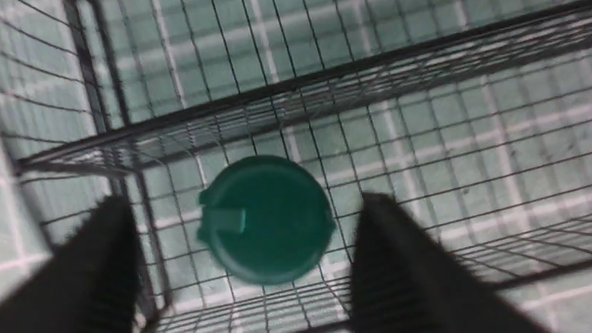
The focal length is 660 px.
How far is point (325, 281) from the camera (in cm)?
31.6
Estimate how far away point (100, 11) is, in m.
0.340
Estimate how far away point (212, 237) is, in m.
0.192
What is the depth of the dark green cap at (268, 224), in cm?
18.9
